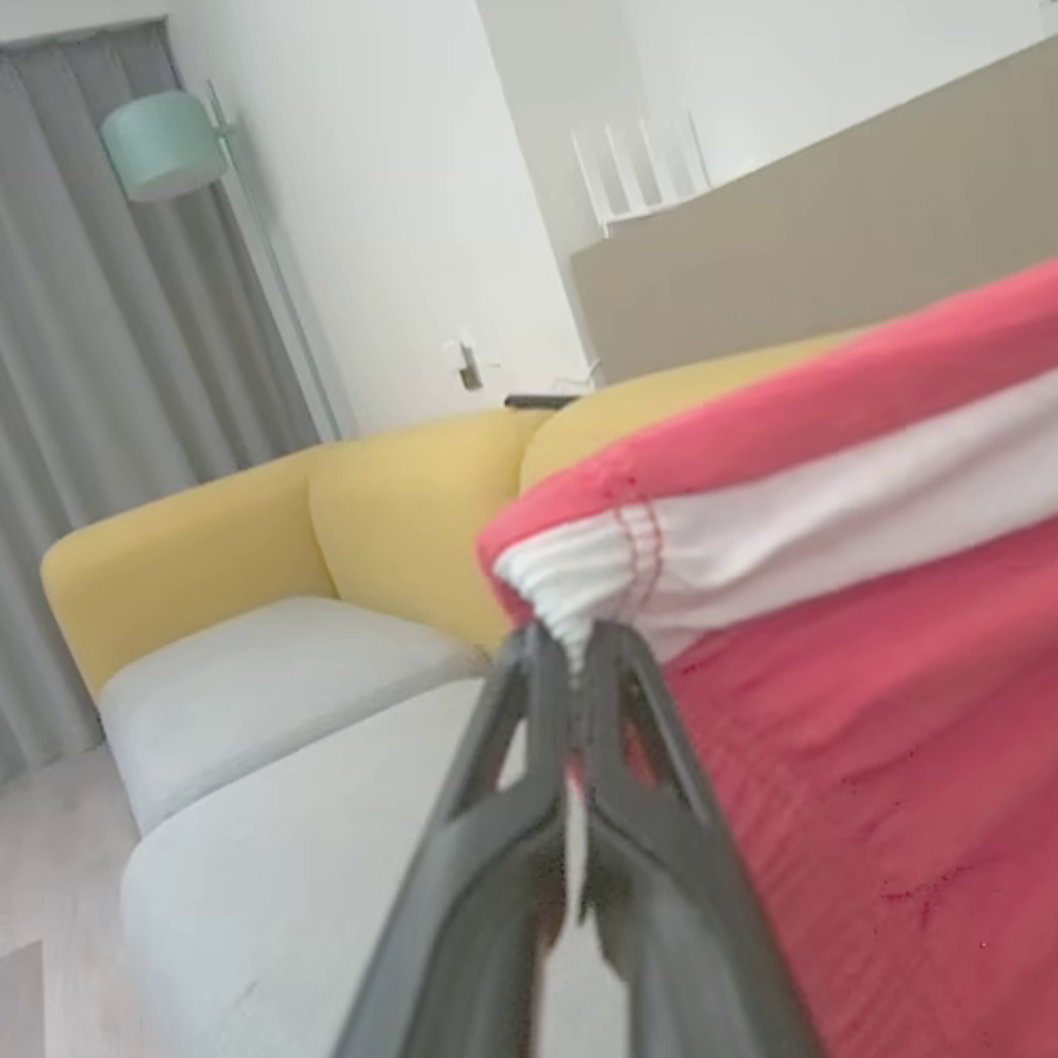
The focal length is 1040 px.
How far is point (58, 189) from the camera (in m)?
3.083
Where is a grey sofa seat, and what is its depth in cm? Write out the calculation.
Location: (254, 697)
Endpoints: (115, 760), (402, 620)
Apparent size = sqrt((402 - 115)^2 + (760 - 620)^2) = 319 px
True size: about 55.1 cm
Distance from the camera = focal length * true size / apparent size = 1040 * 55.1 / 319 = 179.6 cm
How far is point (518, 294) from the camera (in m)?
1.904
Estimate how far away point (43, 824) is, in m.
2.570
